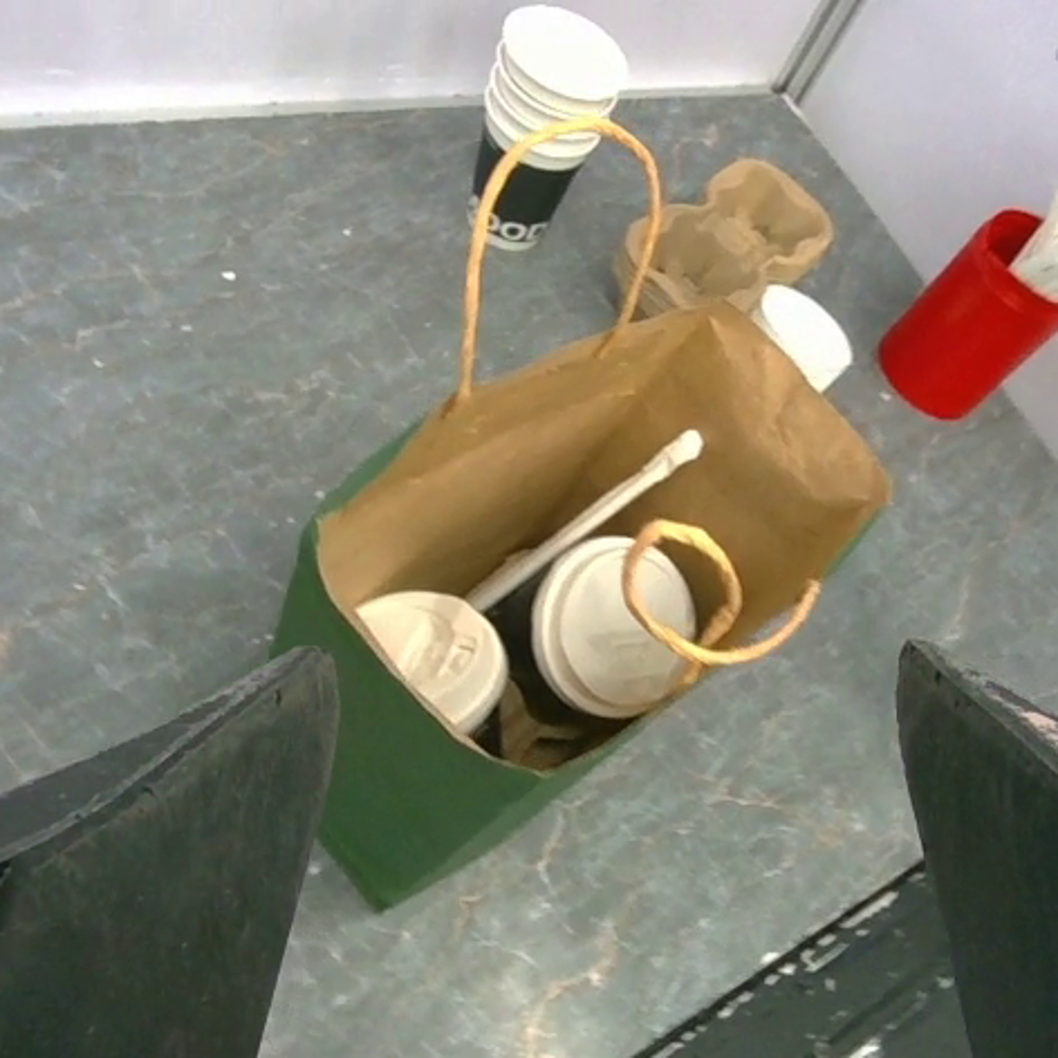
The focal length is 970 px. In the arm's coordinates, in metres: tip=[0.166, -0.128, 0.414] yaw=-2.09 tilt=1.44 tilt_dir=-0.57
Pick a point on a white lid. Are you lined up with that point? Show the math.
White lid: pixel (440, 644)
Spot straight below the gripper: (330, 983)
Offset right in the picture: about 0.016 m
Offset up in the picture: about 0.125 m
Picture right, in the arm's axes = (cos(yaw), sin(yaw)) = (cos(-2.09), sin(-2.09)) = (-0.496, -0.868)
Picture up, in the arm's axes = (-sin(yaw), cos(yaw)) = (0.868, -0.496)
Move = offset right * picture right + offset up * picture up = 0.016 * (-0.496, -0.868) + 0.125 * (0.868, -0.496) = (0.101, -0.076) m
New position = tip + move = (0.166, -0.128) + (0.101, -0.076) = (0.267, -0.204) m
Length of the move = sqrt(0.101^2 + (-0.076)^2) = 0.126 m
Lined up (within 0.02 m)? 0.126 >= 0.02, so no
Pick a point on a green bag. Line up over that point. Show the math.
Green bag: pixel (467, 492)
Spot straight below the gripper: (330, 983)
Offset right in the picture: about 0.015 m
Offset up in the picture: about 0.180 m
Picture right, in the arm's axes = (cos(yaw), sin(yaw)) = (cos(-2.09), sin(-2.09)) = (-0.496, -0.868)
Picture up, in the arm's axes = (-sin(yaw), cos(yaw)) = (0.868, -0.496)
Move = offset right * picture right + offset up * picture up = 0.015 * (-0.496, -0.868) + 0.180 * (0.868, -0.496) = (0.149, -0.102) m
New position = tip + move = (0.166, -0.128) + (0.149, -0.102) = (0.315, -0.230) m
Length of the move = sqrt(0.149^2 + (-0.102)^2) = 0.181 m
Lined up already (within 0.02 m)? 0.181 >= 0.02, so no
